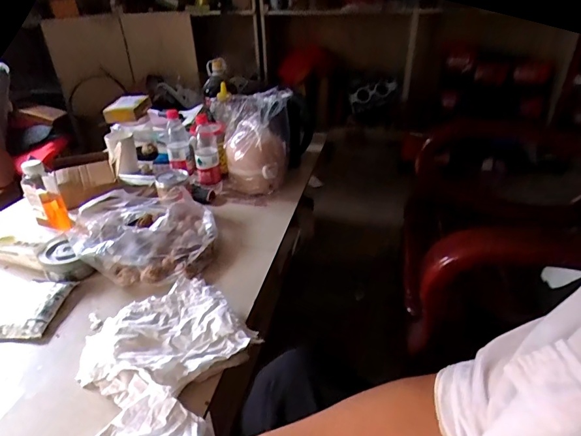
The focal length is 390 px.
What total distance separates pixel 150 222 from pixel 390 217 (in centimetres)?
126.8

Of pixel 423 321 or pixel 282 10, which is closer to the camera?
pixel 423 321

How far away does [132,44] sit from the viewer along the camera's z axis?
2.001m

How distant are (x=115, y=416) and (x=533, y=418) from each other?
52.7 centimetres

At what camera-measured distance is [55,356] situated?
2.061 ft

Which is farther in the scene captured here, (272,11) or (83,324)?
(272,11)

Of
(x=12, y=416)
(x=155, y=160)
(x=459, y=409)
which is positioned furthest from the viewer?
(x=155, y=160)

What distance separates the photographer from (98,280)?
78.9 centimetres

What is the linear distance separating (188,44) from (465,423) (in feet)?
6.857

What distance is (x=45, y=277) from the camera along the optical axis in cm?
77.4

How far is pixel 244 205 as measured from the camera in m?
1.008

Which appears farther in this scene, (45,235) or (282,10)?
(282,10)

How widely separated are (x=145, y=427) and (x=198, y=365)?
0.103 meters

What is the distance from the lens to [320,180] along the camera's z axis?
209.7 centimetres

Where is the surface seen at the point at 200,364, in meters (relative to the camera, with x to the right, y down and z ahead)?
(-0.134, 0.218, 0.584)

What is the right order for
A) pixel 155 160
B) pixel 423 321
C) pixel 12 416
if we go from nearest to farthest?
pixel 12 416 → pixel 423 321 → pixel 155 160

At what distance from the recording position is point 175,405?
0.544 metres

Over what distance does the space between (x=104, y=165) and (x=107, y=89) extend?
4.288 ft

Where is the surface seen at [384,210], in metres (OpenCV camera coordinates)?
(0.465, -0.037, 1.929)

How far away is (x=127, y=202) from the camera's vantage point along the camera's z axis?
3.107 ft

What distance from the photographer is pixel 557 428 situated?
25.2 cm

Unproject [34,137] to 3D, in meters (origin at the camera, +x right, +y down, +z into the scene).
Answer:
(-0.936, -0.295, 1.435)

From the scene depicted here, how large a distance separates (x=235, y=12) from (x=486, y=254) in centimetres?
172.4
